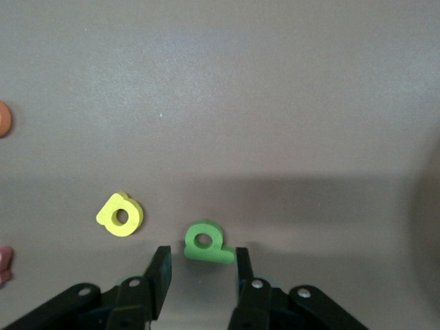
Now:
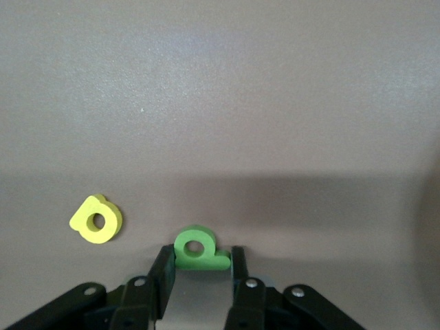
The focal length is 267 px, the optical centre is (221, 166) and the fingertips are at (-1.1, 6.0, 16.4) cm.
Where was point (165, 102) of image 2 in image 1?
[181, 108]
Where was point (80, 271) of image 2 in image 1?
[104, 262]
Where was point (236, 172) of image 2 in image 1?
[246, 171]
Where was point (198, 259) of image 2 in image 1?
[206, 251]
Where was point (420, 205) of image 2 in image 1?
[414, 200]
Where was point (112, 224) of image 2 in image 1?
[135, 219]
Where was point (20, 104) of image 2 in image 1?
[50, 111]
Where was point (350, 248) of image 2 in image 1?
[351, 242]
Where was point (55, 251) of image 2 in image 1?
[82, 244]
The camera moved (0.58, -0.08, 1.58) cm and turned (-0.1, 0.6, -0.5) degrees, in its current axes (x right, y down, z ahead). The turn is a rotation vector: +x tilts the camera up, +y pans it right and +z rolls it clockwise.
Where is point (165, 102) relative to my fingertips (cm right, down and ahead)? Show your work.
In image 1: (181, 108)
Lens distortion: small
Corrected for the turn = (181, 108) rotated by (0.1, -0.6, 0.5) degrees = (179, 107)
Disparity in x = 179 - 165 = 14 px
Pixels from centre = 179 - 221 = -42 px
Depth = (focal length * move right - pixels from centre * move ahead) / disparity = (267 * 0.58 - (-42) * 1.58) / 14 = (154.86 - (-66.36)) / 14 = 221.22 / 14 = 15.8 cm
Right of the camera = (x - centre x) * depth / focal length = (165 - 221) * 15.8 / 267 = -3.3 cm
Down from the camera = (y - centre y) * depth / focal length = (102 - 166) * 15.8 / 267 = -3.8 cm
From the fingertips = (right, down, depth) - fingertips = (-3.3, -3.8, 15.8) - (-1.1, 6.0, 16.4) = (-2.2, -9.8, -0.6) cm
Would closing now pinch that exact spot? no
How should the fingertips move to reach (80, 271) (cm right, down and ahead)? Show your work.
In image 1: (104, 262)
Lens distortion: small
Corrected for the turn = (104, 262) rotated by (0.1, -0.6, 0.5) degrees = (100, 261)
Disparity in x = 100 - 80 = 20 px
Pixels from centre = 100 - 221 = -121 px
Depth = (focal length * move right - pixels from centre * move ahead) / disparity = (267 * 0.58 - (-121) * 1.58) / 20 = (154.86 - (-191.18)) / 20 = 346.04 / 20 = 17.3 cm
Right of the camera ~ -9.3 cm
Down from the camera ~ 6.9 cm
From the fingertips = (right, down, depth) - fingertips = (-9.3, 6.9, 17.3) - (-1.1, 6.0, 16.4) = (-8.2, 0.9, 0.9) cm
Would closing now pinch that exact spot? no
